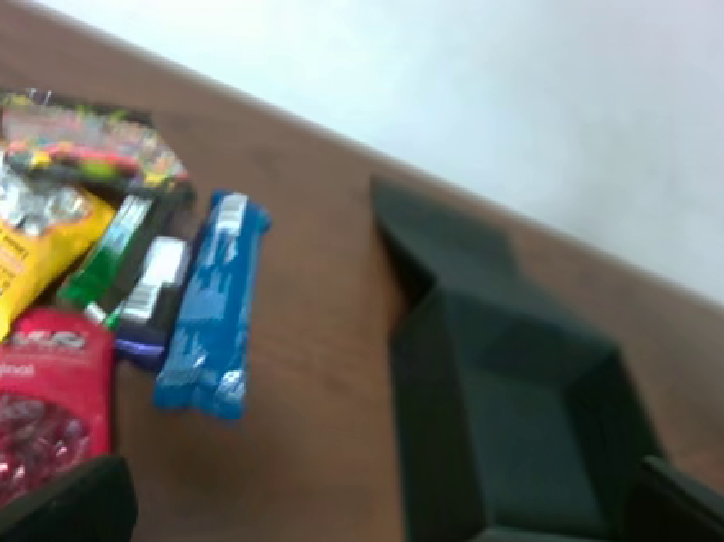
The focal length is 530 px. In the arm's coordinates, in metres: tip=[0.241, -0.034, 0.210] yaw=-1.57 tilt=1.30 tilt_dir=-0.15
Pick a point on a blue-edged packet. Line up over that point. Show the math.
Blue-edged packet: at (200, 382)
Going straight down, the gripper lands: below the image
Error right in the image ≈ -0.010 m
Error up in the image ≈ 0.148 m
Image right, in the arm's axes = (cos(yaw), sin(yaw)) = (cos(-1.57), sin(-1.57)) = (0.001, -1.000)
Image up, in the arm's axes = (-sin(yaw), cos(yaw)) = (1.000, 0.001)
Move = error right × image right + error up × image up = -0.010 × (0.001, -1.000) + 0.148 × (1.000, 0.001) = (0.148, 0.010) m
New position = tip + move = (0.241, -0.034) + (0.148, 0.010) = (0.389, -0.024) m
Length of the move = √(0.148² + 0.010²) = 0.148 m
Lined up already (within 0.02 m)? 0.148 ≥ 0.02, so no
